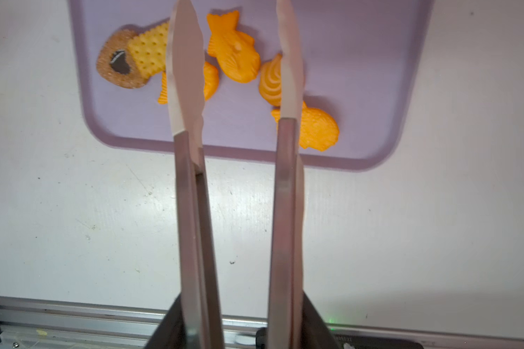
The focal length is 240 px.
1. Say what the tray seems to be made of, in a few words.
Smooth, hard plastic
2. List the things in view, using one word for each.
gripper, tray, crackers, cookie, table
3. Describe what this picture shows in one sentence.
A two-fingered gripper reaches over a light purple tray on a white surface, with several small orange, cracker-like pieces and a round brown cookie-like piece with a dark centre near its fingers.
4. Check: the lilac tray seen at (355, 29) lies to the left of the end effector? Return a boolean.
False
